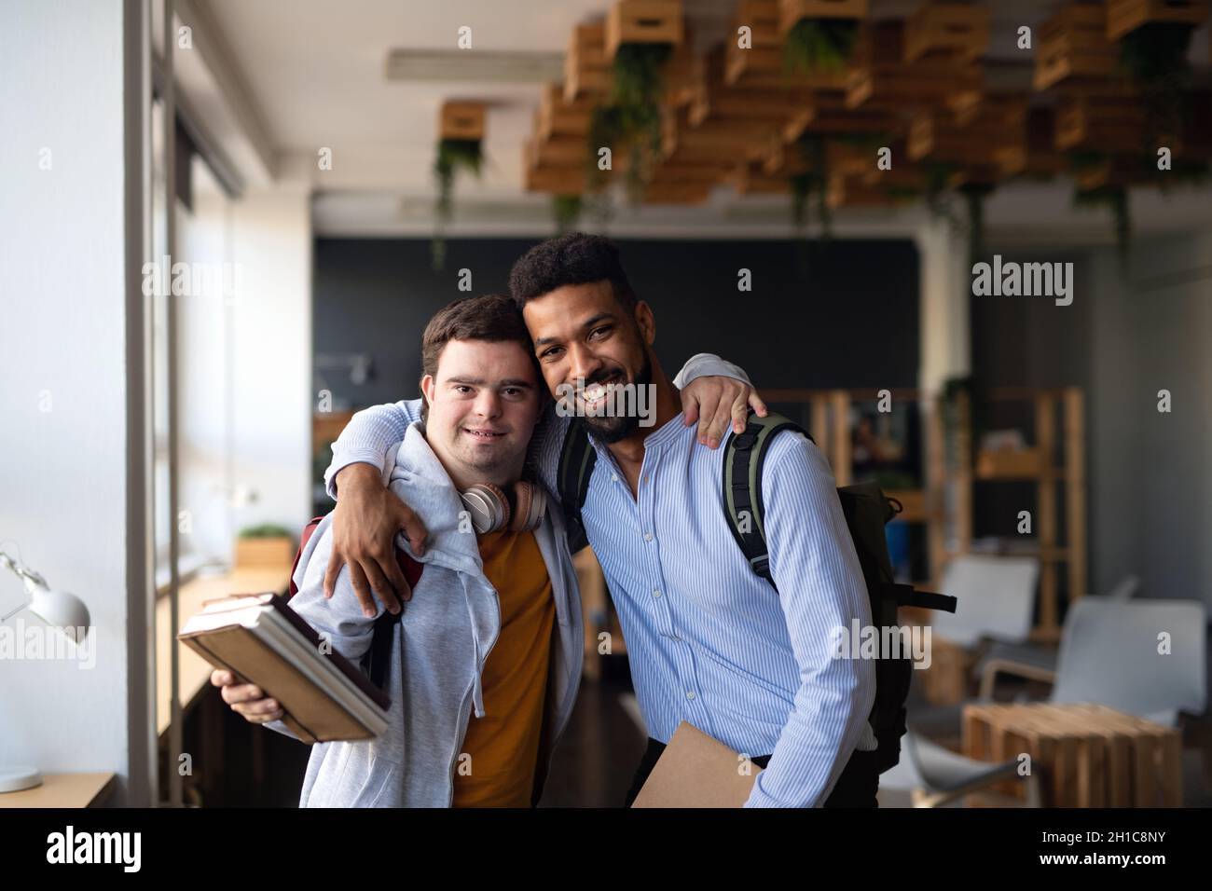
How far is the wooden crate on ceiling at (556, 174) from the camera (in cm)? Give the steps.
Opposite edges: (524, 171), (588, 179)
Physical size ≈ 38.5 cm
Size in the image = √((588 − 524)² + (179 − 171)²) = 64 px
Focal length ≈ 1160 px
Depth = focal length × physical size / size in the image = 1160 × 38.5 / 64 = 697.8 cm
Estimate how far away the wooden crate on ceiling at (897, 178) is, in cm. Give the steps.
Opposite edges: (862, 178), (922, 179)
Physical size ≈ 35.1 cm
Size in the image = √((922 − 862)² + (179 − 178)²) = 60 px
Depth = focal length × physical size / size in the image = 1160 × 35.1 / 60 = 678.6 cm
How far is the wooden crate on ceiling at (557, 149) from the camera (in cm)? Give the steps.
Opposite edges: (525, 151), (588, 148)
Physical size ≈ 34.5 cm
Size in the image = √((588 − 525)² + (151 − 148)²) = 63 px
Depth = focal length × physical size / size in the image = 1160 × 34.5 / 63 = 635.2 cm
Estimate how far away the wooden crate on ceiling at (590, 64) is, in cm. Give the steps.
Opposite edges: (587, 19), (587, 100)
Physical size ≈ 35.3 cm
Size in the image = 100 − 19 = 81 px
Depth = focal length × physical size / size in the image = 1160 × 35.3 / 81 = 505.5 cm
